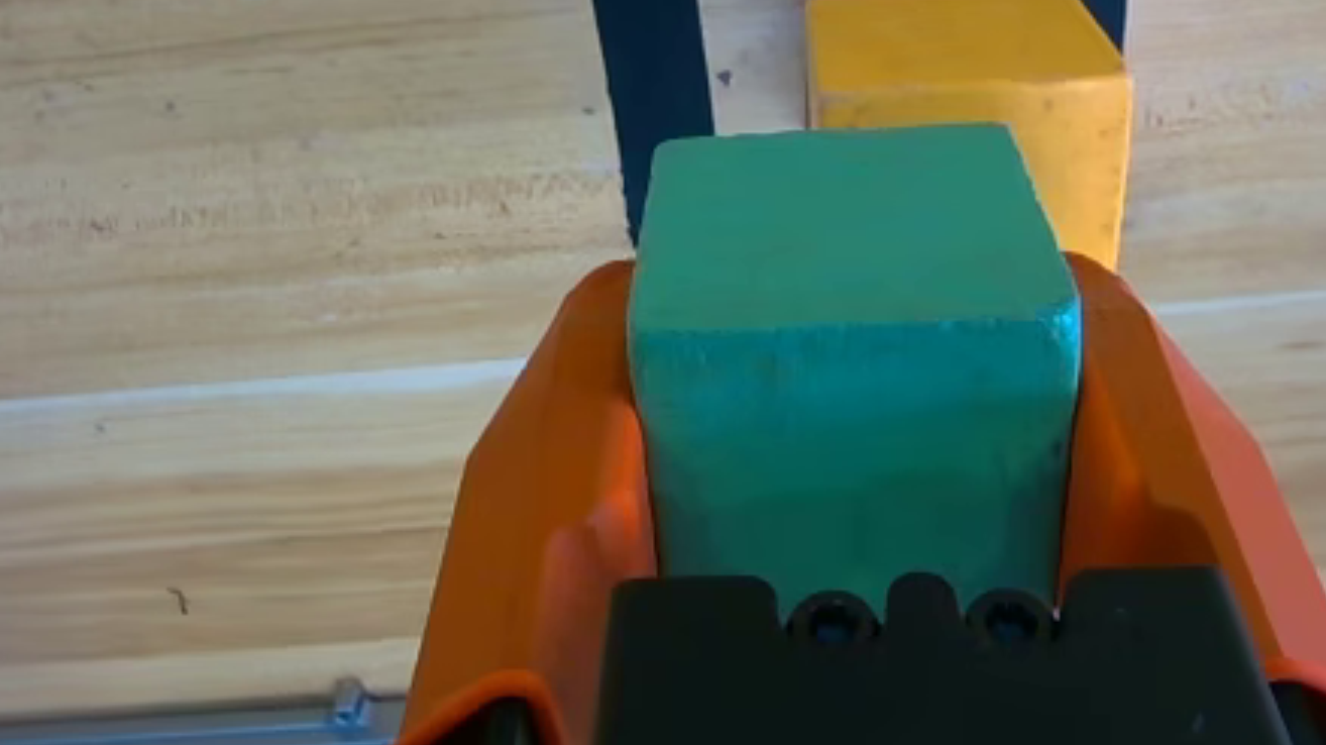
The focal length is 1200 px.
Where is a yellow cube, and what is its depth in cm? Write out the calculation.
Location: (1015, 56)
Opposite edges: (812, 122), (1130, 122)
Span in the image = 1130 − 812 = 318 px
Physical span ≈ 4.1 cm
Depth = focal length × physical span ÷ span in the image = 1200 × 4.1 ÷ 318 = 15.5 cm
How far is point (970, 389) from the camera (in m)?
0.109
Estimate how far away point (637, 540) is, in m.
0.106
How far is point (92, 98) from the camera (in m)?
0.237
